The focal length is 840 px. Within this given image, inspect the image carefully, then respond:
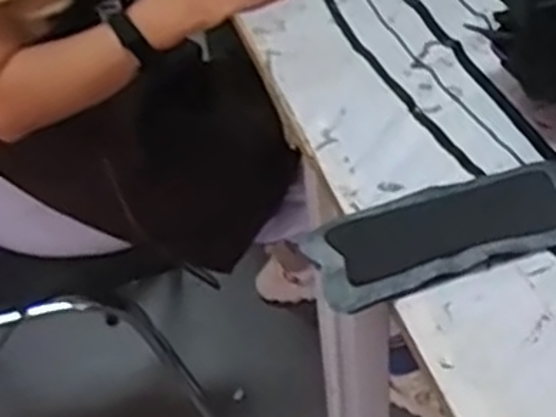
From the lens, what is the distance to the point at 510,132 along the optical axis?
0.758m

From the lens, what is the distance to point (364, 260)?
617mm

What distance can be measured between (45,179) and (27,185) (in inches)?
1.32

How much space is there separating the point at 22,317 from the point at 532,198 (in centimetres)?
75.5

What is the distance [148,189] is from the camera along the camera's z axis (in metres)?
1.233

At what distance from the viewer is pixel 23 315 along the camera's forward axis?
46.60 inches

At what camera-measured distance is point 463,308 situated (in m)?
0.583

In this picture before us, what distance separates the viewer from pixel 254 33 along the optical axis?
957 mm

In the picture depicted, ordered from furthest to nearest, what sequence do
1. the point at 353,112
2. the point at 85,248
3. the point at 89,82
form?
the point at 85,248 → the point at 89,82 → the point at 353,112

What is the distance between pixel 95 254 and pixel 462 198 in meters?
0.666

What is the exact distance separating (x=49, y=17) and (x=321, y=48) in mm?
363

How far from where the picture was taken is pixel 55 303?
3.874 ft

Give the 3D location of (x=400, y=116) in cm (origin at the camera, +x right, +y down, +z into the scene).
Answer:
(11.4, -8.5, 77.8)

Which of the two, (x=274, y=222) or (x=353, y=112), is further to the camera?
(x=274, y=222)

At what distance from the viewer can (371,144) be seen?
75.0cm

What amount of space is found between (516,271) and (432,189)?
11.5cm

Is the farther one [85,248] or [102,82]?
[85,248]

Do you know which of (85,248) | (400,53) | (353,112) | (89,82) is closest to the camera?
(353,112)

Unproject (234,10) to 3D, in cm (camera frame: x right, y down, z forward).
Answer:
(-4.4, -22.6, 100.5)

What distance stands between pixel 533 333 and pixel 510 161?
0.217 m

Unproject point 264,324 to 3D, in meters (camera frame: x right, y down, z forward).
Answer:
(-0.022, 0.245, 1.812)

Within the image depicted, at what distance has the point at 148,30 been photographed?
0.991 m
